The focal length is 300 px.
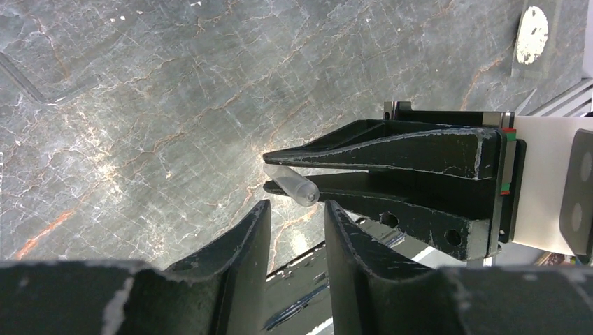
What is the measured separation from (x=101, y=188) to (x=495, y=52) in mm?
527

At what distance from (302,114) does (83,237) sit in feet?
0.76

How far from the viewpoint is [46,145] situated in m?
0.23

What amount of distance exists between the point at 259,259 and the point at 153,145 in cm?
20.7

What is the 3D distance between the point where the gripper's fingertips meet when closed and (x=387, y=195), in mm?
50

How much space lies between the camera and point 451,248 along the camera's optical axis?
0.463 feet

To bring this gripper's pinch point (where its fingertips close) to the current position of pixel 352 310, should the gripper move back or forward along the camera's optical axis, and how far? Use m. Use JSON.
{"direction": "back", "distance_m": 0.082}

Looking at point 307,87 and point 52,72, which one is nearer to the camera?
point 52,72

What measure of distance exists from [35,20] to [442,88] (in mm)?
428

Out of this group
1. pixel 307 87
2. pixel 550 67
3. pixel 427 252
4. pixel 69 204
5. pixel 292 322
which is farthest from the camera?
pixel 550 67

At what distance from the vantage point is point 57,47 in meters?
0.22

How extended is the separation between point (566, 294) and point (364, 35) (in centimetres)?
34.4

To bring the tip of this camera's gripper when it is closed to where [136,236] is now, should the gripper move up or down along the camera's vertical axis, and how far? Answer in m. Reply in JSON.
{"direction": "down", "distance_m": 0.045}

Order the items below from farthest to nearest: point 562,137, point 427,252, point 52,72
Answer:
1. point 427,252
2. point 52,72
3. point 562,137

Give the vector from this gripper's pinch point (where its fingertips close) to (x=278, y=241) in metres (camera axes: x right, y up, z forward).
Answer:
(-0.024, -0.066, 0.203)

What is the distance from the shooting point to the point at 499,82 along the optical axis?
0.46 m

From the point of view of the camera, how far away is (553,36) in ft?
1.63

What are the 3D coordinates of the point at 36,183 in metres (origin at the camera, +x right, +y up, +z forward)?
(-0.207, -0.012, 0.234)

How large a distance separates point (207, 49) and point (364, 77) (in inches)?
6.94

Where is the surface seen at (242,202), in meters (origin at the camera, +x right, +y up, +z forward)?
(-0.062, -0.035, 0.318)

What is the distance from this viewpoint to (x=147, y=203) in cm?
27.5

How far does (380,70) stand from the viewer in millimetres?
355

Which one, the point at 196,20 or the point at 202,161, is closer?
the point at 196,20

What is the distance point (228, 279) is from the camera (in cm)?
6.1

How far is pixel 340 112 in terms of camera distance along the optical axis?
0.34 metres

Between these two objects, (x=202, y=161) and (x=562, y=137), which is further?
(x=202, y=161)

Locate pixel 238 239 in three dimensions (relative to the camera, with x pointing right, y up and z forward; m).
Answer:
(-0.020, -0.022, 0.094)
